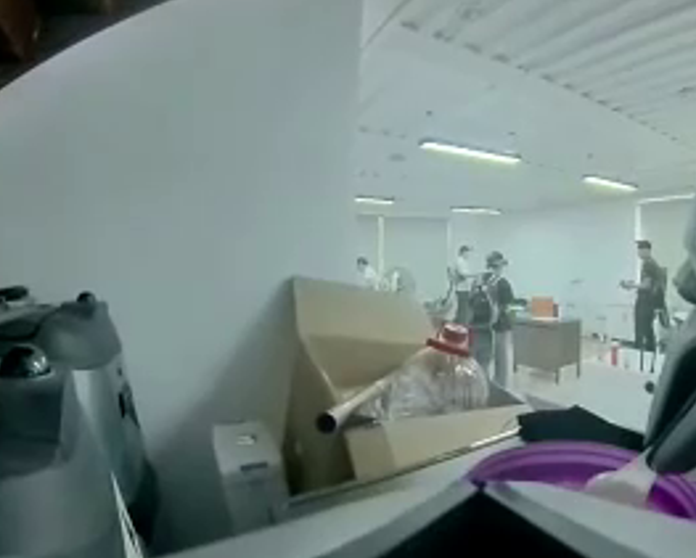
1. Which is nearer to us in this shot, the point at (194,43) or the point at (549,91)?
the point at (194,43)
2. From this vantage point, how far off is the point at (572,104)?
9.1ft
3. Between the point at (572,212) and the point at (318,487), which is at greater depth?
the point at (572,212)
4. From where this photo was taken, how far away is the point at (379,323)?
4.8ft
5. Find the real distance, not the image one, between the point at (572,104) and the point at (572,212).
7.3ft
